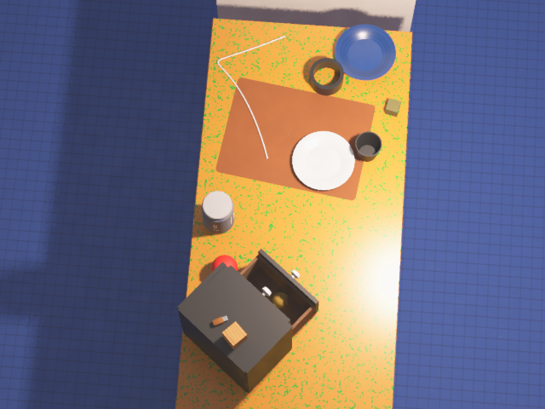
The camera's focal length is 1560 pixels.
Checking the plate at (323, 160) against the point at (453, 100), the farther from the camera turns out to be the point at (453, 100).
Relative to the camera, the jar at (218, 212) sits at a depth of 4.26 m.
Relative to the camera, the cube at (234, 335) sits at a depth of 3.97 m.
In camera coordinates, the point at (206, 217) has a depth of 4.27 m.
The scene depth at the point at (233, 267) is 4.29 m.
In this photo, of the point at (481, 139) and the point at (339, 181), the one closer to the camera is the point at (339, 181).
